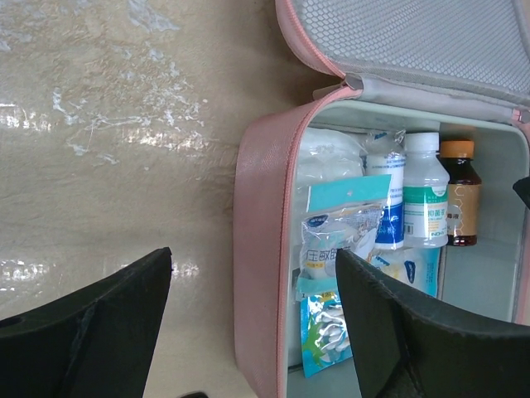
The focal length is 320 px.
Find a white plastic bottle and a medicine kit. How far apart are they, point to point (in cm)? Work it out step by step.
White plastic bottle: at (426, 180), depth ≈ 27.1 cm
Medicine kit: at (424, 66), depth ≈ 21.1 cm
Offset in the image plane ≈ 7.7 cm
Depth offset = 27.1 - 21.1 = 6.0 cm
Total distance = sqrt(offset in the image plane^2 + depth offset^2) = sqrt(7.7^2 + 6.0^2) = 9.8 cm
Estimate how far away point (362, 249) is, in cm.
25.3
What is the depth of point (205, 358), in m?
0.248
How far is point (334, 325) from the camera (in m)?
0.274
